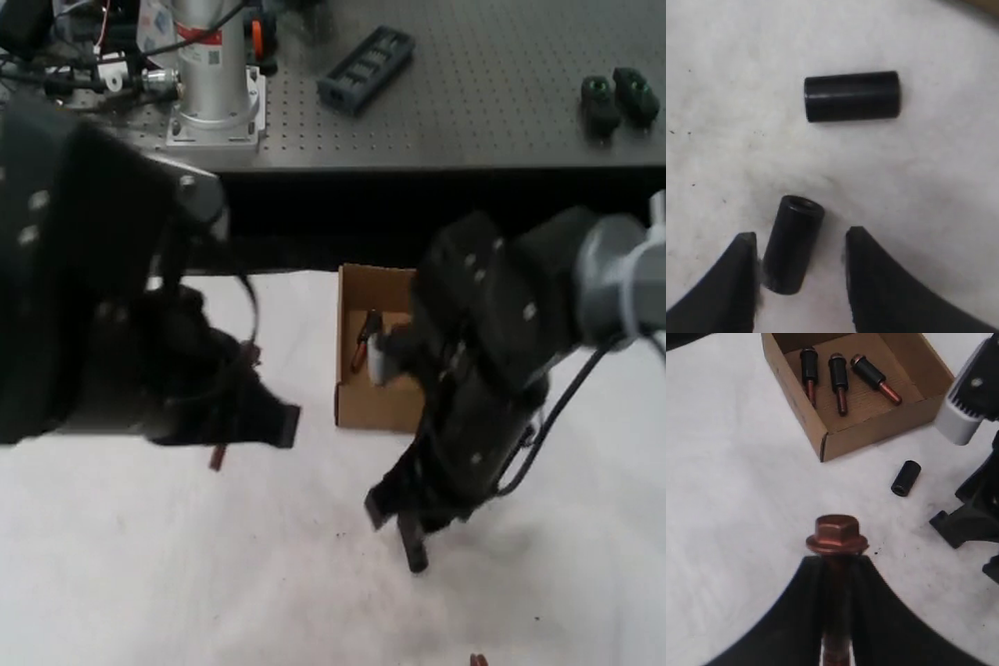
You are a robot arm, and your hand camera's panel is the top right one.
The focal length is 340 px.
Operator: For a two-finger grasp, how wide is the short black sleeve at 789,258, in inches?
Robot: 0.7 inches
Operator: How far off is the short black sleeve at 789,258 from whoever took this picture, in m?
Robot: 0.127 metres
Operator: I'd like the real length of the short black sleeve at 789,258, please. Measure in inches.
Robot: 1.4 inches
